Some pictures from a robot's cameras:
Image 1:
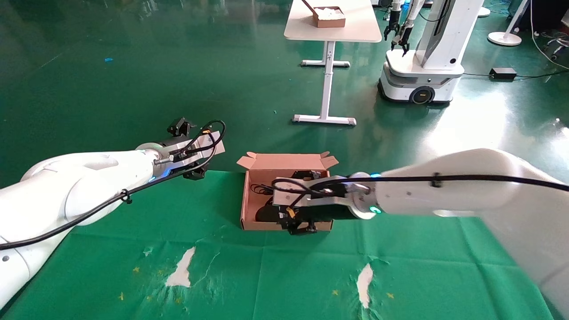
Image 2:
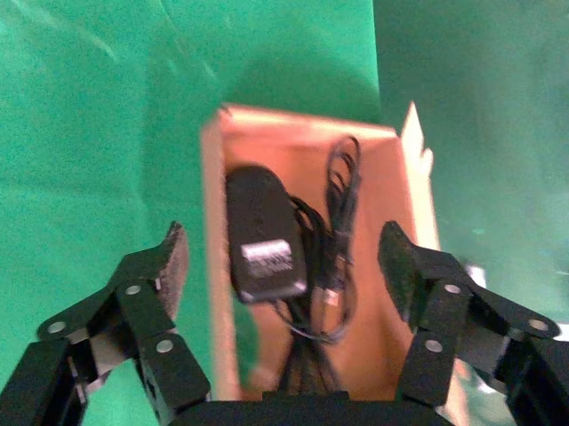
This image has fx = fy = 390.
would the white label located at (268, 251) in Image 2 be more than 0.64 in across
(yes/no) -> yes
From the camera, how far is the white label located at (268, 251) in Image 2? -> Seen from the camera, the white label located at (268, 251) in Image 2 lies at a depth of 12.2 in.
